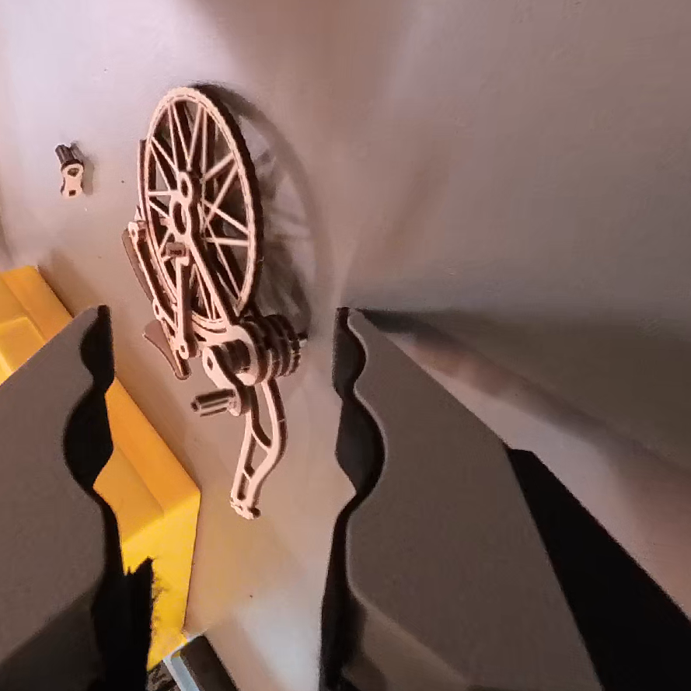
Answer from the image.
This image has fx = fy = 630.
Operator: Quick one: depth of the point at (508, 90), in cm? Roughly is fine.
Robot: roughly 11 centimeters
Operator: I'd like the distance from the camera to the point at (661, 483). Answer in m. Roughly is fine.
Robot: roughly 0.12 meters
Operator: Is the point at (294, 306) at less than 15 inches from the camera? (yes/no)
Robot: yes
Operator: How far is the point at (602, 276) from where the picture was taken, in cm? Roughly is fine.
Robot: roughly 11 centimeters
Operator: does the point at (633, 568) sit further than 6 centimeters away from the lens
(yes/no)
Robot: yes
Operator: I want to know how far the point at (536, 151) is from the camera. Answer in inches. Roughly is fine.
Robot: roughly 4 inches
